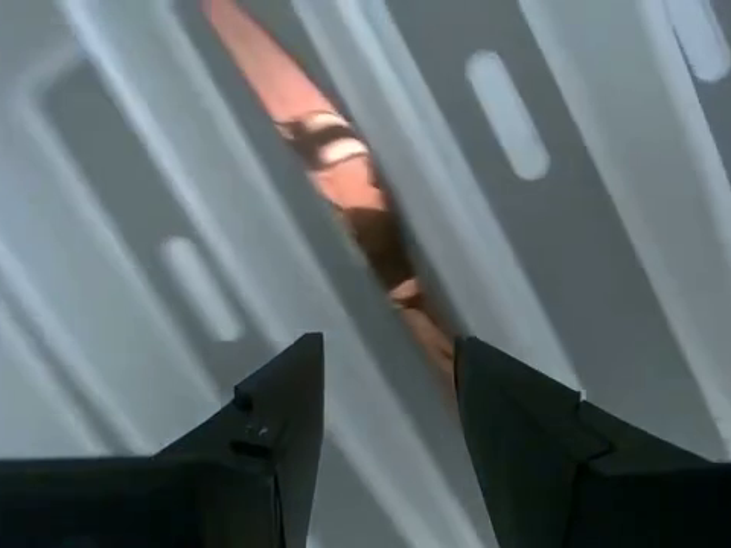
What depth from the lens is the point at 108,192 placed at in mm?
137

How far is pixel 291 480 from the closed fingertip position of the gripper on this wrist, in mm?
44

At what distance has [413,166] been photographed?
0.133 metres

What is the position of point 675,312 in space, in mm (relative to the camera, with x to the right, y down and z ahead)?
(87, 11, 141)

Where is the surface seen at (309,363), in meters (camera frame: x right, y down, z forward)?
(-0.011, 0.017, 0.092)

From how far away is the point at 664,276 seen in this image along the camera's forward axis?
5.44 inches

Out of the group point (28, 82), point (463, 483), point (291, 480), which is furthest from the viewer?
point (463, 483)

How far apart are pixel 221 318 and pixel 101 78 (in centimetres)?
7.2

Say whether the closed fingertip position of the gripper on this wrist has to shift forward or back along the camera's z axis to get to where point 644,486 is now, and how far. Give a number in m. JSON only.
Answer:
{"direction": "back", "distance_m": 0.060}

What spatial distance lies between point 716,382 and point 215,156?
15.6 cm

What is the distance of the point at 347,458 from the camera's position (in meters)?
0.151

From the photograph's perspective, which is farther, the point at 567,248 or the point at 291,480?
the point at 567,248

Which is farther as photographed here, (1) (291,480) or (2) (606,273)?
(2) (606,273)

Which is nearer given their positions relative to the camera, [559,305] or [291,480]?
[291,480]

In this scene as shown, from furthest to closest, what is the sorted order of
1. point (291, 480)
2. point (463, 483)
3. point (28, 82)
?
1. point (463, 483)
2. point (28, 82)
3. point (291, 480)

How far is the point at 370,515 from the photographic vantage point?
6.25 inches

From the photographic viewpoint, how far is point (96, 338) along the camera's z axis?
0.141 meters

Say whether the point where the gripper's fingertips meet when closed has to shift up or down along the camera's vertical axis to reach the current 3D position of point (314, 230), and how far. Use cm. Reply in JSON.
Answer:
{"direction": "up", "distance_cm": 3.2}

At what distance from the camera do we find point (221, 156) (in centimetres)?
13.2

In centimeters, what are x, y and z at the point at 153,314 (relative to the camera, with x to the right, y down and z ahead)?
(-6.4, 1.2, 14.5)

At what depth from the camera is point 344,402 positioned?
147 mm

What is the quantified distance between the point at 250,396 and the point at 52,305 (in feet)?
0.320

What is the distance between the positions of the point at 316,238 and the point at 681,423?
12.2 cm

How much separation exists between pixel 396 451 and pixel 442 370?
3.0cm

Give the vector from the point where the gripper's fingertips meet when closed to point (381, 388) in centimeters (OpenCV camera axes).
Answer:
(-0.1, 1.5, 3.9)

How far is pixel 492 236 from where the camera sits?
0.449 ft

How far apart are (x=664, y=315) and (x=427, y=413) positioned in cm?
7.3
